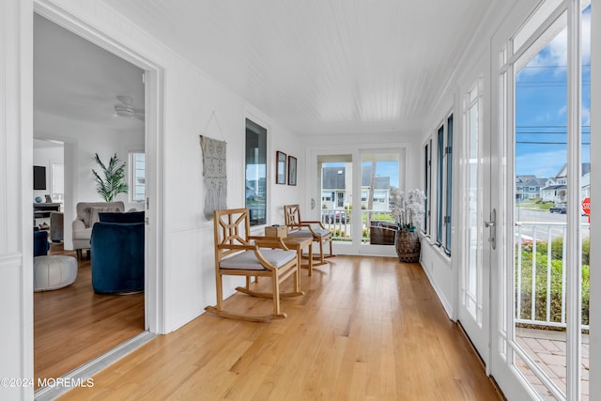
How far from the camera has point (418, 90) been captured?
11.5ft

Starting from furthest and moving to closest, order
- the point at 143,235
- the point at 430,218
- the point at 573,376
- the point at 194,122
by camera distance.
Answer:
1. the point at 430,218
2. the point at 143,235
3. the point at 194,122
4. the point at 573,376

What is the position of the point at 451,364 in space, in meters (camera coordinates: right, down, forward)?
(0.96, 1.05, 2.10)

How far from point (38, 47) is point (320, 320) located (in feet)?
11.0

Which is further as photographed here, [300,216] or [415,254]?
[300,216]

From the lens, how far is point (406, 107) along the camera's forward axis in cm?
420

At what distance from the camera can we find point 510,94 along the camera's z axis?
172 cm

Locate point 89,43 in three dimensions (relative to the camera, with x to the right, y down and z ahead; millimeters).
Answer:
(-1764, -1312, 2750)

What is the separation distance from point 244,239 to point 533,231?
2.79 meters

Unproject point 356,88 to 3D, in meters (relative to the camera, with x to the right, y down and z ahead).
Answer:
(0.59, -1.18, 3.47)

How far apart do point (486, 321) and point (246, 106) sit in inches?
127

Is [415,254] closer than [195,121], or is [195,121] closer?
[195,121]

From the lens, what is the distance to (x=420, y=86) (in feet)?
11.1

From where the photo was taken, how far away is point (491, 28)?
2.00m

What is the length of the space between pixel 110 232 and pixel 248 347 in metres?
2.15

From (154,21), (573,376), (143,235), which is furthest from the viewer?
(143,235)

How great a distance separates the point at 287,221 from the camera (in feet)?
17.1

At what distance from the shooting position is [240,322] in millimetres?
2812

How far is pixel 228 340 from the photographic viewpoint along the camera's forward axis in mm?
2457

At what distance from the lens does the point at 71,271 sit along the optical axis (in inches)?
150

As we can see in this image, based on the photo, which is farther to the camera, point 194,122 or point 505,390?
point 194,122

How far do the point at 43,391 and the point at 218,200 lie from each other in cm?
192

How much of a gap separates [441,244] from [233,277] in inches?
94.1
